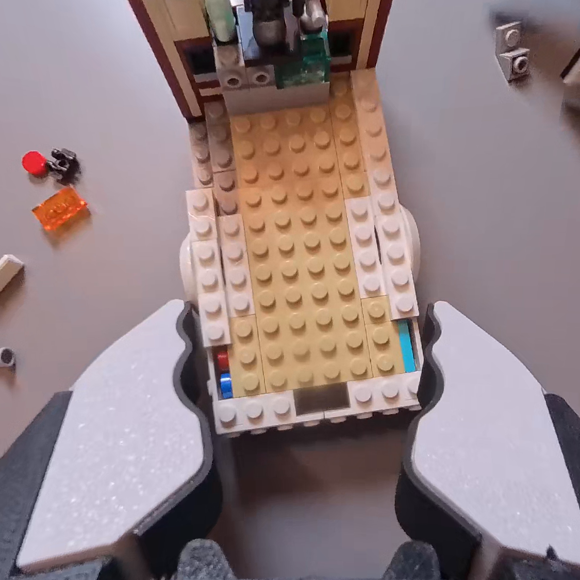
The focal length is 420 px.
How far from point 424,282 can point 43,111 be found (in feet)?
0.500

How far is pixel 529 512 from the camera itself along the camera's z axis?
0.060 m

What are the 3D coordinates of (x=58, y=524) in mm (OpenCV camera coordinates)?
(-35, 36, 62)

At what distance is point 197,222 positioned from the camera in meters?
0.130

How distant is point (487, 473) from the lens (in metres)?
0.067

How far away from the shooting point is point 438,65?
0.163m

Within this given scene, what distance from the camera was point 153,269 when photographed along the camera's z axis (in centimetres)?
15.1

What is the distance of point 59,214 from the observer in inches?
6.01

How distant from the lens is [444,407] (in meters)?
0.082

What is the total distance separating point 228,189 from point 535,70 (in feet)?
0.411

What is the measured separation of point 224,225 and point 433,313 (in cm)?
6.8

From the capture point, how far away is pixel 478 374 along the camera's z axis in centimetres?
9.1

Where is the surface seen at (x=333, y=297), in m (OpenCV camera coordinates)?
(0.014, 0.003, 0.126)

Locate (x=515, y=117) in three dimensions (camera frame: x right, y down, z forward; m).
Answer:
(0.085, -0.063, 0.157)

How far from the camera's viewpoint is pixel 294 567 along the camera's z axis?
0.127m
